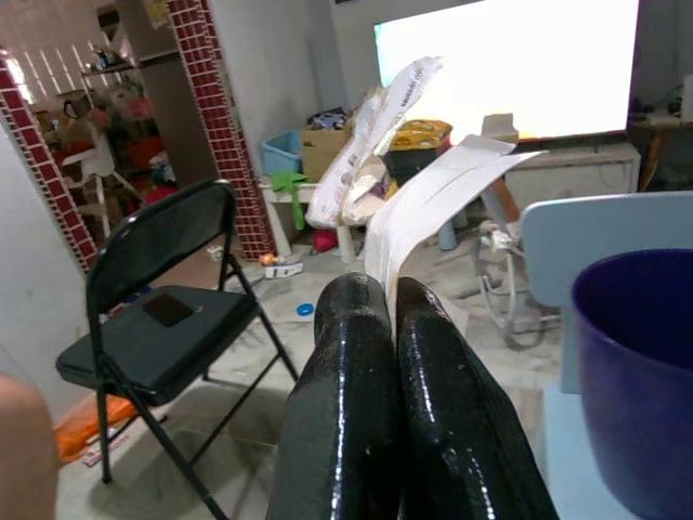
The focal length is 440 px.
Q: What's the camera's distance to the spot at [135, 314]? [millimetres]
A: 1130 millimeters
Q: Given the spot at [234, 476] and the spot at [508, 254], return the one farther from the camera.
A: the spot at [508, 254]
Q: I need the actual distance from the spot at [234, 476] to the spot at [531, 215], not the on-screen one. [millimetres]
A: 914 millimeters
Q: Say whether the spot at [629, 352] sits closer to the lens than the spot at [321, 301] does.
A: nope
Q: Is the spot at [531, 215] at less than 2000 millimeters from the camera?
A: yep
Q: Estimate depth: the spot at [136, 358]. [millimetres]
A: 959 millimeters
